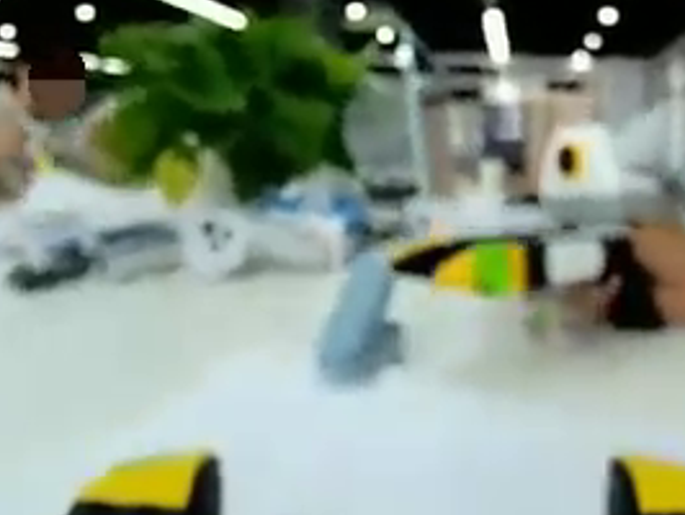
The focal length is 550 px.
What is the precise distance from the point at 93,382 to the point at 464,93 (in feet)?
21.89

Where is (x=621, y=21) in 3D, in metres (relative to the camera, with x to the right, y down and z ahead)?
(3.022, -2.591, 5.080)

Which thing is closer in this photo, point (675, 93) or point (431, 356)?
point (431, 356)

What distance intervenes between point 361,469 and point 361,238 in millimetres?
442

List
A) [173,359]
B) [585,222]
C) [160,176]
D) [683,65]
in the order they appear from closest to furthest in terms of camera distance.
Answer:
[173,359] → [585,222] → [160,176] → [683,65]

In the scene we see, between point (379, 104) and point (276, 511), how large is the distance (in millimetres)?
6975

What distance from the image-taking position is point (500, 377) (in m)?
0.28

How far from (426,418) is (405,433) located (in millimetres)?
16

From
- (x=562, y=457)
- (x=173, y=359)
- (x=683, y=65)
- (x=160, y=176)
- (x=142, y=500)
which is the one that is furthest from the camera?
(x=683, y=65)

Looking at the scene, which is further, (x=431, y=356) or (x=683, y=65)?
(x=683, y=65)

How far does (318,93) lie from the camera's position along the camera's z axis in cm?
58.8

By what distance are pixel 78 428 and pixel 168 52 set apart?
1.324 ft

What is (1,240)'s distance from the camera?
2.084ft

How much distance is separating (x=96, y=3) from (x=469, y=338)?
249.83 inches

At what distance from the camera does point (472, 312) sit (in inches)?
15.58

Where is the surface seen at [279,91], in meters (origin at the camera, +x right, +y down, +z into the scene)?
(-0.065, -0.161, 0.522)

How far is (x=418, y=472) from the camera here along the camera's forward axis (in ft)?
0.64

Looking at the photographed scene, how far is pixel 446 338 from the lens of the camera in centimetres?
34.5

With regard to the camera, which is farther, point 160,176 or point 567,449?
point 160,176

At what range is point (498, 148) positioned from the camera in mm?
6696

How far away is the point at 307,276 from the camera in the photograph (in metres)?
0.51

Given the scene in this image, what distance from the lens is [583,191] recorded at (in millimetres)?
332

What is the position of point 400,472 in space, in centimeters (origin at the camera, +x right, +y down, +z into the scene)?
(2.0, 8.1, 19.6)
